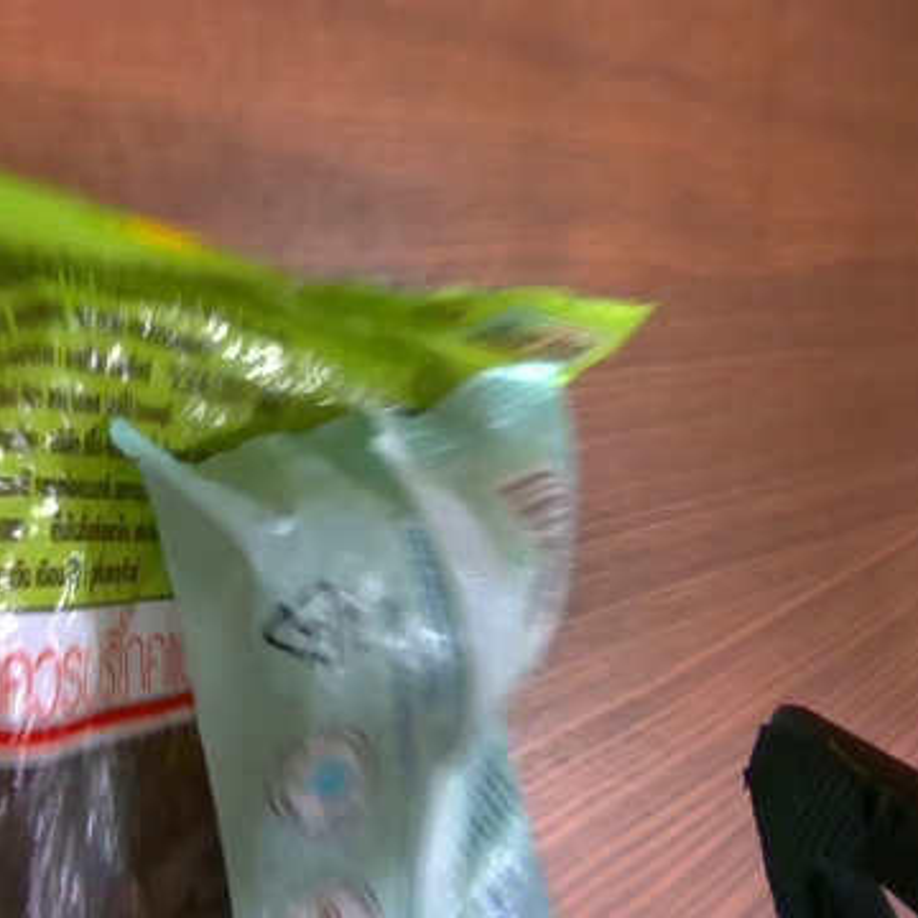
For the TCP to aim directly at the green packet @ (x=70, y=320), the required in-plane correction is 3 centimeters to the left and 5 centimeters up.
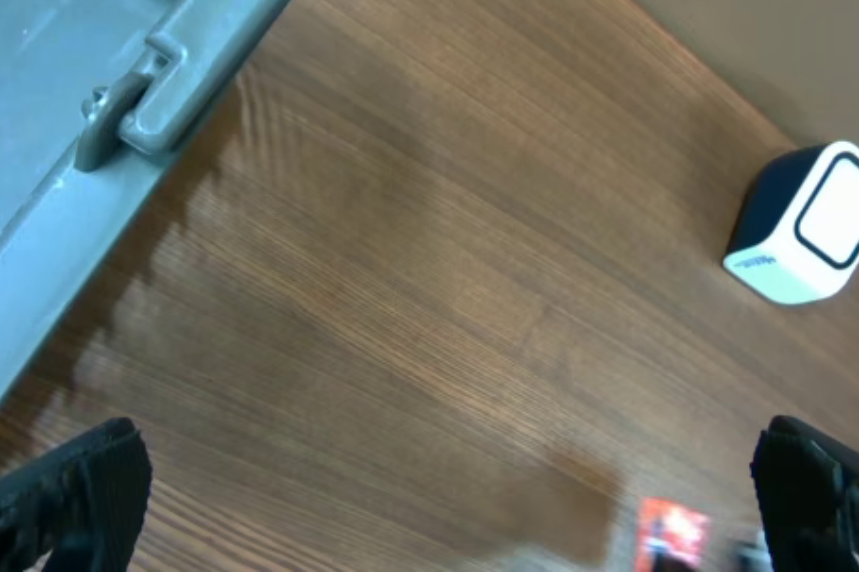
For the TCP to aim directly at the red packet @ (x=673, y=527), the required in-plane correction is 16 centimeters to the right and 32 centimeters down.
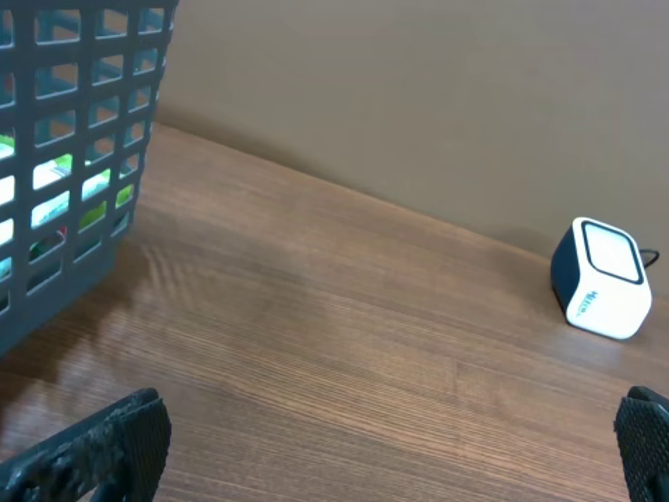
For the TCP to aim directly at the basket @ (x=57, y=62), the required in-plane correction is 14 centimeters to the left and 6 centimeters up.
